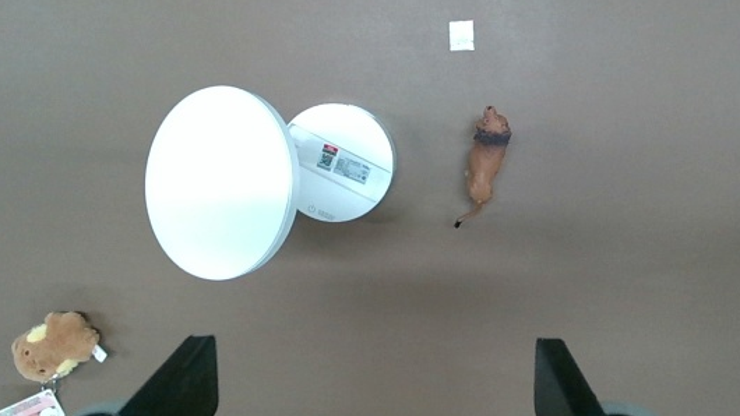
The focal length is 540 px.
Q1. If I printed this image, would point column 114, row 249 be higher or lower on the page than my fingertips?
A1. higher

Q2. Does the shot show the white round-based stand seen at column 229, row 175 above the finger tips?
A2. yes

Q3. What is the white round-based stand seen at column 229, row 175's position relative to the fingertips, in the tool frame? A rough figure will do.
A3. left: 97 mm, up: 31 mm, forward: 156 mm

